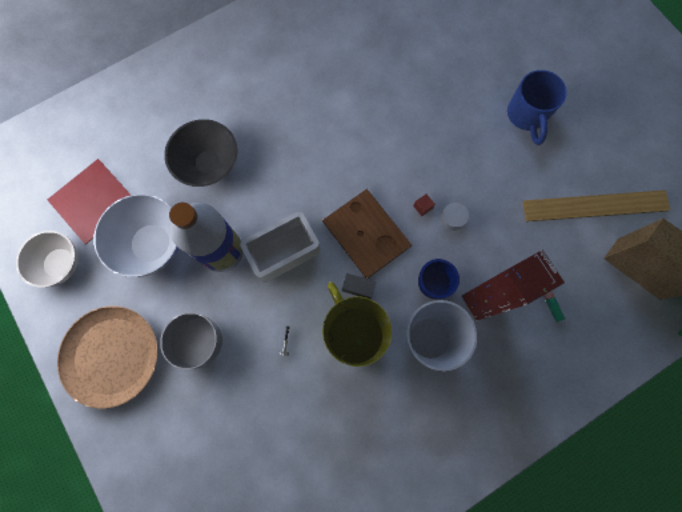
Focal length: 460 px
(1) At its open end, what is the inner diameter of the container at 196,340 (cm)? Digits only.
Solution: 7.6
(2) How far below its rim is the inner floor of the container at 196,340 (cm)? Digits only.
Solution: 4.1
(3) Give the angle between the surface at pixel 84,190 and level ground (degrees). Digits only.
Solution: 0
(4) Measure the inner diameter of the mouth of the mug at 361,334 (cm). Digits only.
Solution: 8.6
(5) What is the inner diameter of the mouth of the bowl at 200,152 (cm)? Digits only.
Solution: 10.8
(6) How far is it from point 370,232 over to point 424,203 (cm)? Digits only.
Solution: 9.5
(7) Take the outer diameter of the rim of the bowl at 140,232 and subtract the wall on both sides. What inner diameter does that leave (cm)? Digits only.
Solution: 12.3
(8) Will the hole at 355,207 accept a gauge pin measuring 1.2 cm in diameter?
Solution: yes
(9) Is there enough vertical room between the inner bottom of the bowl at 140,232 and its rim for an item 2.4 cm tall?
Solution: yes
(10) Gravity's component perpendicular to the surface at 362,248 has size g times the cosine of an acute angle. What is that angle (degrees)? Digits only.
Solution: 0
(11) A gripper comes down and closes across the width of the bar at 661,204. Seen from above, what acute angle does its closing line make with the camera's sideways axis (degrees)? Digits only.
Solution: 88
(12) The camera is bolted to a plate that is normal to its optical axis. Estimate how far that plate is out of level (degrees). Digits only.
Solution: 13
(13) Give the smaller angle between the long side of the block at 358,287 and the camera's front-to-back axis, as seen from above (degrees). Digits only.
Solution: 71
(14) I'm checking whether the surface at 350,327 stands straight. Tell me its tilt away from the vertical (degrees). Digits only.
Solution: 90
